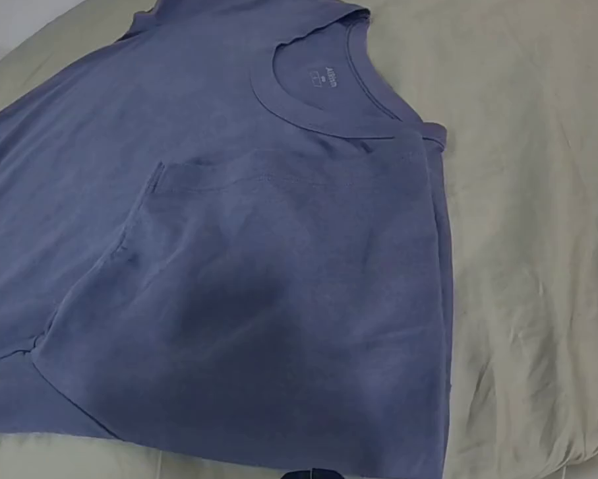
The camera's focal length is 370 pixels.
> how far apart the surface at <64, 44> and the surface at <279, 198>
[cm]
68.4 centimetres.
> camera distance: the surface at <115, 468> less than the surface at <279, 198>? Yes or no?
Yes.
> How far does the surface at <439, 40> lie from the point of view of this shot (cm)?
28.4 centimetres.
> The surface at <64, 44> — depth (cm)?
58.3 centimetres.
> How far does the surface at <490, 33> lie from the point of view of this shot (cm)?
28.5 centimetres.
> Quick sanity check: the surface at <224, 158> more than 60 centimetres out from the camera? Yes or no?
No.
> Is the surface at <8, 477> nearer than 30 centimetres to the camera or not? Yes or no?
Yes.
